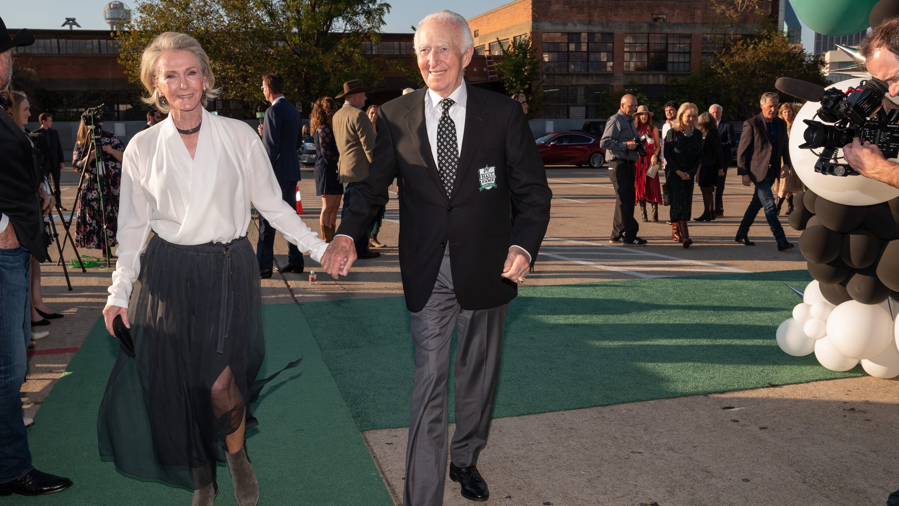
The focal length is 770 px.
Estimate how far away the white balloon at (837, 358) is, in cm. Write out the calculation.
Opposite edges: (816, 340), (851, 369)
True size ≈ 29.7 cm
Apparent size = √((851 - 816)² + (369 - 340)²) = 45 px
Depth = focal length · true size / apparent size = 770 · 29.7 / 45 = 508.2 cm
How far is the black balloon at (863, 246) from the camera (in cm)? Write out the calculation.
Opposite edges: (841, 248), (881, 248)
True size ≈ 24.0 cm
Apparent size = 881 - 841 = 40 px
Depth = focal length · true size / apparent size = 770 · 24.0 / 40 = 462.0 cm
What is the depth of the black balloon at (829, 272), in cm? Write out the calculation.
Opposite edges: (809, 273), (851, 268)
True size ≈ 26.5 cm
Apparent size = √((851 - 809)² + (273 - 268)²) = 42 px
Depth = focal length · true size / apparent size = 770 · 26.5 / 42 = 485.8 cm
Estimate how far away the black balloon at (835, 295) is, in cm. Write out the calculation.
Opposite edges: (819, 284), (852, 299)
True size ≈ 23.0 cm
Apparent size = √((852 - 819)² + (299 - 284)²) = 36 px
Depth = focal length · true size / apparent size = 770 · 23.0 / 36 = 491.9 cm
